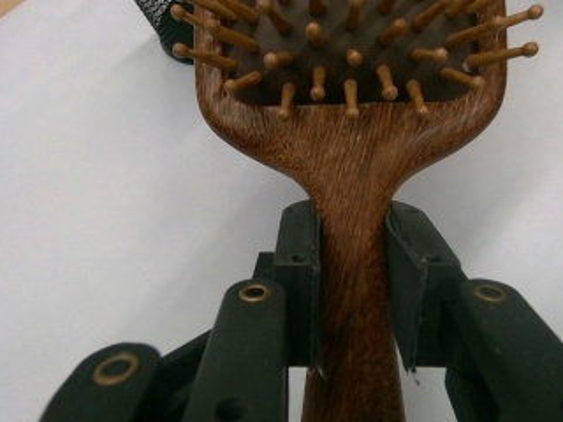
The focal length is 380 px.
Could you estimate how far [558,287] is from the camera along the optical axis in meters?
0.137

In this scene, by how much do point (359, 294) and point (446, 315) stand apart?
0.062 ft

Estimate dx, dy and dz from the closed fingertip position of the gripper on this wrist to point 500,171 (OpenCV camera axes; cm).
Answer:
(7.9, -2.5, 5.0)

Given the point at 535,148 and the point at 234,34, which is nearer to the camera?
the point at 234,34

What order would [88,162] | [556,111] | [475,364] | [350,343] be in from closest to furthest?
1. [475,364]
2. [350,343]
3. [556,111]
4. [88,162]

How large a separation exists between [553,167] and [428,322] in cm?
13.6

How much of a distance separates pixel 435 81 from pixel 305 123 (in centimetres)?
3.0

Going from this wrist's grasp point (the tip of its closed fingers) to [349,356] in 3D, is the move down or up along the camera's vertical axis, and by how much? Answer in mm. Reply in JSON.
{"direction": "down", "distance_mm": 22}

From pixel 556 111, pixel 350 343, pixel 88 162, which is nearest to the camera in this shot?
pixel 350 343

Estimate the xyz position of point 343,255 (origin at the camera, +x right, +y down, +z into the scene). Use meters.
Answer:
(0.013, 0.010, 0.081)

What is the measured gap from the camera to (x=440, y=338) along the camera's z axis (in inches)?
2.60

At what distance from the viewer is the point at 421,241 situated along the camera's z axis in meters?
0.071

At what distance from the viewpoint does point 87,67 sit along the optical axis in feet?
0.891

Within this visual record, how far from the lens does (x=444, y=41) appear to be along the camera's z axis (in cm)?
8.1

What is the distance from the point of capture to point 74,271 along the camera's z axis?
196mm

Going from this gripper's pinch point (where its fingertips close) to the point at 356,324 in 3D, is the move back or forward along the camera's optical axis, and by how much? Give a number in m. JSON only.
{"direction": "back", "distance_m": 0.035}

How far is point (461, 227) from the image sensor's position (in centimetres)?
15.6

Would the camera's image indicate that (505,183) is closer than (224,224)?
Yes

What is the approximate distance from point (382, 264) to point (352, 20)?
51mm

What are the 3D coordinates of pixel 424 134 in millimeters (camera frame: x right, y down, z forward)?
(31, -17, 80)

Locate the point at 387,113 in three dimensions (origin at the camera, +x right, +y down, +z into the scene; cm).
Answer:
(2.2, -2.1, 7.9)

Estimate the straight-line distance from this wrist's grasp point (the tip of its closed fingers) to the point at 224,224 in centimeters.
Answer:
8.7

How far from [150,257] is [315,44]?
0.143 m

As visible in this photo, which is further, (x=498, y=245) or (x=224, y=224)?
(x=224, y=224)

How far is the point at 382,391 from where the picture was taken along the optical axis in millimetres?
77

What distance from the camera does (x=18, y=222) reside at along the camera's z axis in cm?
22.1
